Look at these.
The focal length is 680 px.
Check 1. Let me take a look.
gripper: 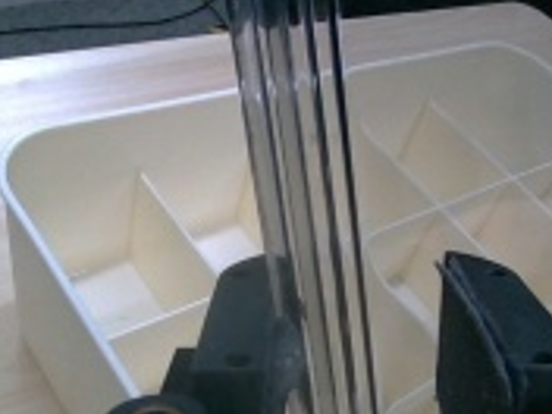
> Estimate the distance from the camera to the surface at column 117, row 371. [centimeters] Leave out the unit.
17.3
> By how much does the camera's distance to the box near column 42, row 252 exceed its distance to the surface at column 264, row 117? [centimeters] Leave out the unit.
11.1
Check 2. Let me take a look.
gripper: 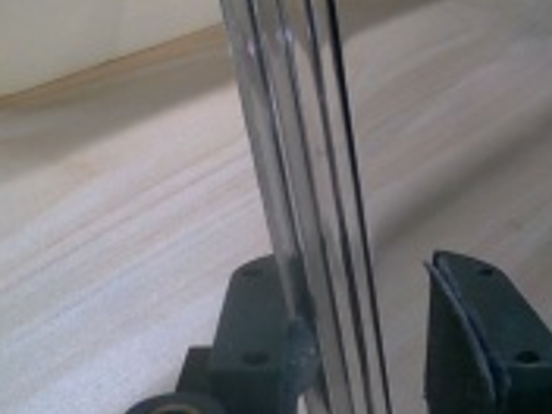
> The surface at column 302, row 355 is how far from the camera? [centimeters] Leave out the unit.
8.6
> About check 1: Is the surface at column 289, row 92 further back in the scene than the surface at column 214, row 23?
No
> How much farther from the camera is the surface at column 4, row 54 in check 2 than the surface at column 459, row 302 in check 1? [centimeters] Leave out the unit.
9.8
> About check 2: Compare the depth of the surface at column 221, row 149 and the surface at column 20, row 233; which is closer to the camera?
surface at column 20, row 233
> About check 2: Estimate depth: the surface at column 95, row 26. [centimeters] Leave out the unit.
20.5
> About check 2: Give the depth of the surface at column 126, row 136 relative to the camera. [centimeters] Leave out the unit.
21.4
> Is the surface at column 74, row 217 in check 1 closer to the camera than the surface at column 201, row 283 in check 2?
No
